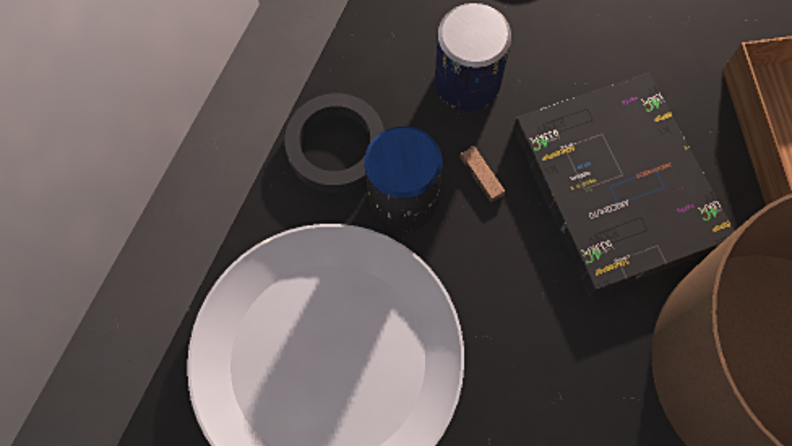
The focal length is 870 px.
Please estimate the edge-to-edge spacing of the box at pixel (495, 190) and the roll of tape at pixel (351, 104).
About 3.2 inches
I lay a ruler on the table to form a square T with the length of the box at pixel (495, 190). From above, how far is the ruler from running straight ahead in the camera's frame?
About 59 degrees
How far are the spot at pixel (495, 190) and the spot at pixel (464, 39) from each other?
About 6.4 inches
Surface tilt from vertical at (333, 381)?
About 90 degrees
